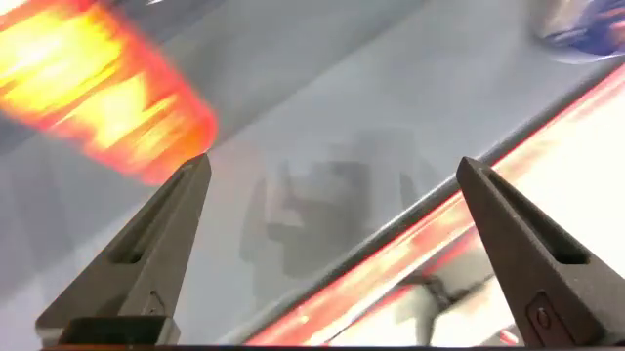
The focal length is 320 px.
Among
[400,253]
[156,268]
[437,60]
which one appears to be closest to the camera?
[156,268]

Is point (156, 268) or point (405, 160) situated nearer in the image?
point (156, 268)

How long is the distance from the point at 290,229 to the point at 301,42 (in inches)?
7.00

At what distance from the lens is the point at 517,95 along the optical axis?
236 millimetres

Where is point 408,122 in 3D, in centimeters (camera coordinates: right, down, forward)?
(7.5, -4.6, 24.6)

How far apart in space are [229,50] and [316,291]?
240mm

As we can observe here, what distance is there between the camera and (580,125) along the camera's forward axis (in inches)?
8.87

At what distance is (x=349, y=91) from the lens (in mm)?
267

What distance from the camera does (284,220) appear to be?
23.6 cm

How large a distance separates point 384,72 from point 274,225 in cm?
15.5

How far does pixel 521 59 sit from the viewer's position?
24.6 cm

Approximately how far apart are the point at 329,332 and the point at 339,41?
241 mm

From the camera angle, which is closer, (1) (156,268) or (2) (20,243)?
(1) (156,268)

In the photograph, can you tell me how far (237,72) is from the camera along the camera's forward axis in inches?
11.78

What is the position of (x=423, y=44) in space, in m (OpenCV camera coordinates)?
(0.095, -0.117, 0.270)

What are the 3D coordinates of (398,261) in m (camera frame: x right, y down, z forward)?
(0.059, 0.054, 0.215)

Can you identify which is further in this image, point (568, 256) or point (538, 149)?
point (538, 149)

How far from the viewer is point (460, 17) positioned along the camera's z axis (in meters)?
0.273

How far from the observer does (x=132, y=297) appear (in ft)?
0.224

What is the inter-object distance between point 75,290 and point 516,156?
0.250 metres

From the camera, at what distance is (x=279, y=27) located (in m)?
0.310

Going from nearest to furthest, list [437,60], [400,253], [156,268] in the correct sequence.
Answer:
[156,268], [400,253], [437,60]

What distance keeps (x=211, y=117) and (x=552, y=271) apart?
259 millimetres
